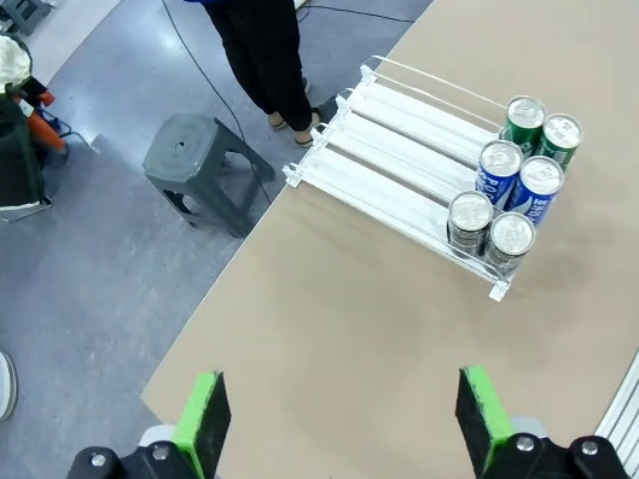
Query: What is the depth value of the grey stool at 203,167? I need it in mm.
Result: 1357 mm.
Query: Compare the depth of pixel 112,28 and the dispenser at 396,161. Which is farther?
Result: Pixel 112,28.
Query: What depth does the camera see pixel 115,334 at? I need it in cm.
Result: 168.7 cm.
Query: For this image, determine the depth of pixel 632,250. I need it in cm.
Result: 52.8 cm.
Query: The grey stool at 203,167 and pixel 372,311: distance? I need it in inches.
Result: 36.9 in.
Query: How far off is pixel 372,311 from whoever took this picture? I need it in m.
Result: 0.605 m.
